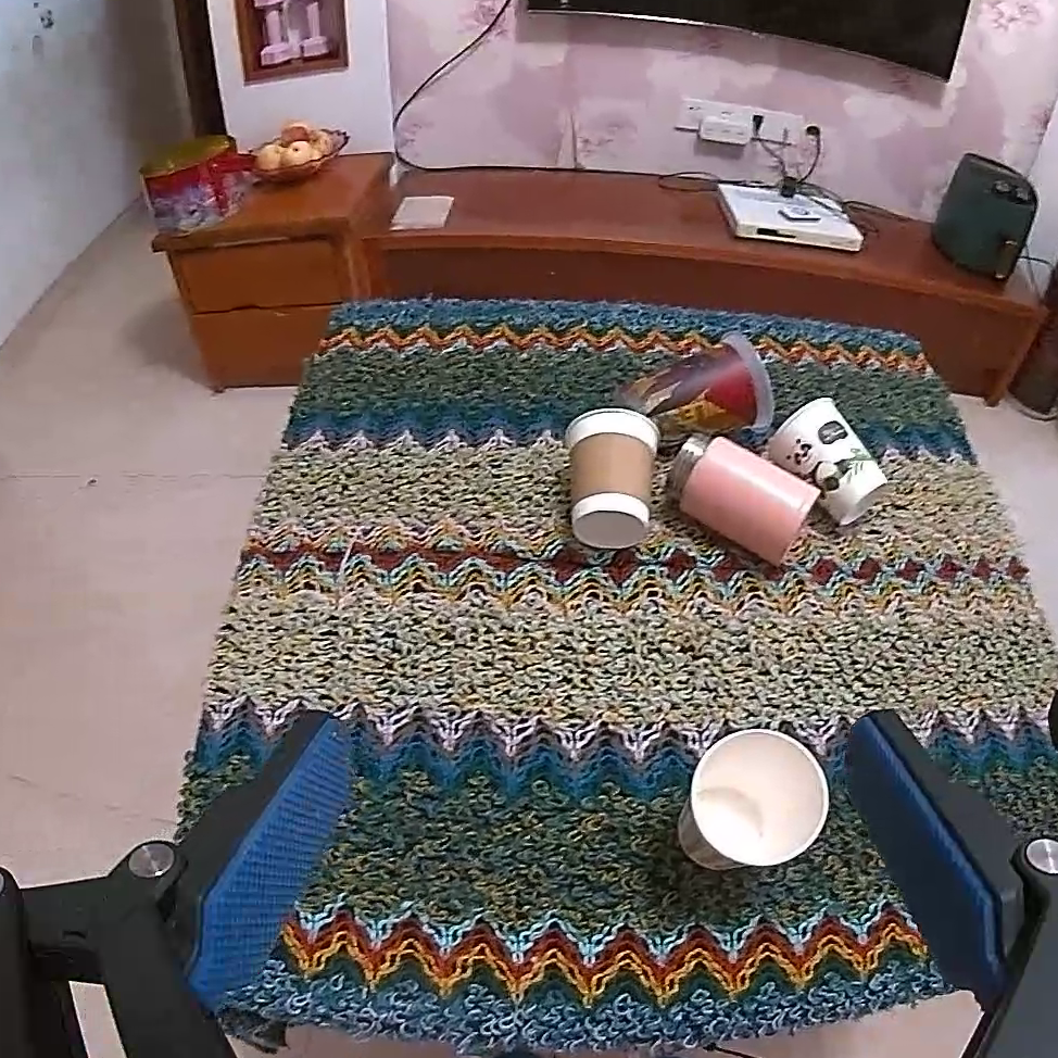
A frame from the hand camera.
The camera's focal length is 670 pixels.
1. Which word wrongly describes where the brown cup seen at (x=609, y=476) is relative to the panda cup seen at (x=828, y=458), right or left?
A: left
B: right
B
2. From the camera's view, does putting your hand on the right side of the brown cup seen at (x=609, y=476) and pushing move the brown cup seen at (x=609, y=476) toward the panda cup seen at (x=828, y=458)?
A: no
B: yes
A
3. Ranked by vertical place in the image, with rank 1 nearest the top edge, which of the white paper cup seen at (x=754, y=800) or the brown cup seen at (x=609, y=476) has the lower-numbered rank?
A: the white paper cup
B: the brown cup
B
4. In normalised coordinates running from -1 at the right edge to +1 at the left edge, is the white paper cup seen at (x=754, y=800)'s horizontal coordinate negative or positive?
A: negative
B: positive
A
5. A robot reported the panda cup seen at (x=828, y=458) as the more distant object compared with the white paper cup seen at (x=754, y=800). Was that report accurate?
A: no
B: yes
B
